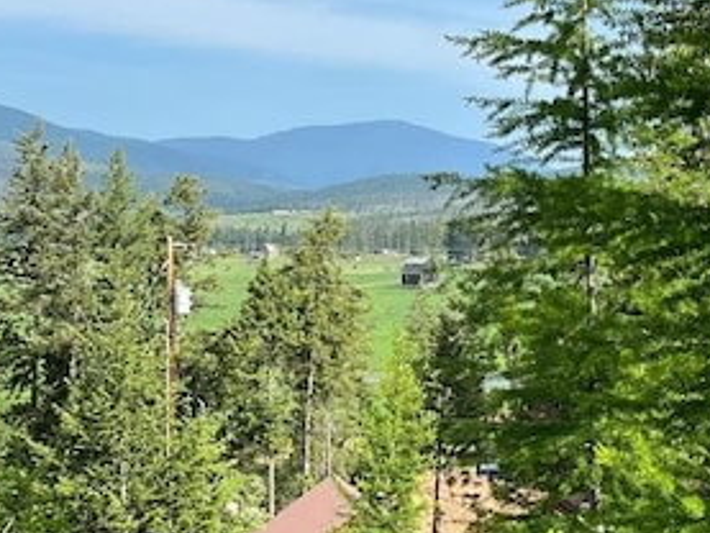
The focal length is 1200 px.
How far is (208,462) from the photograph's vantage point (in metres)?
28.7

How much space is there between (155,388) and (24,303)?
1963 cm

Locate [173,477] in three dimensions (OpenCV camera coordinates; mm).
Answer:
(-4308, 4987, 28384)

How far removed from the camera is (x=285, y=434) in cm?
6044

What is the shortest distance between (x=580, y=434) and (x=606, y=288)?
113 inches

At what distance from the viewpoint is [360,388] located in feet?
211

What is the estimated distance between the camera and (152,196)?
2520 inches

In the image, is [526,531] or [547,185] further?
[526,531]

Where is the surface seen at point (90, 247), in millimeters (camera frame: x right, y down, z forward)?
(-11667, -851, 52612)

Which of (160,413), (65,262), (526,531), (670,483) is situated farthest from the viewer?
(65,262)

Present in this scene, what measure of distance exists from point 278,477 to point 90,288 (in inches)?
882

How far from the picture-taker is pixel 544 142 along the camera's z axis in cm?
1728

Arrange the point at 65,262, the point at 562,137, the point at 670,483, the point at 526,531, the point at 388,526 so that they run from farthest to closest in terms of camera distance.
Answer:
the point at 65,262, the point at 388,526, the point at 562,137, the point at 526,531, the point at 670,483

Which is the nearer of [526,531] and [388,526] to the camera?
[526,531]

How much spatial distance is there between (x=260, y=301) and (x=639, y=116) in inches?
2176

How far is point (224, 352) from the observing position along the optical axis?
57573 mm

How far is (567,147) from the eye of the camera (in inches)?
677

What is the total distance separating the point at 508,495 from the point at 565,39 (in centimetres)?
642

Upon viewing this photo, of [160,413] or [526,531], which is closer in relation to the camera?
[526,531]

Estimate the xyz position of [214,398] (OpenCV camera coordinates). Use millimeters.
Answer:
(-6861, 6390, 58295)

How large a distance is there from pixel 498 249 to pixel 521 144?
5.13ft

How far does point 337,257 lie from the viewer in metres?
64.0

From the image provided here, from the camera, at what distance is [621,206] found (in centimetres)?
757
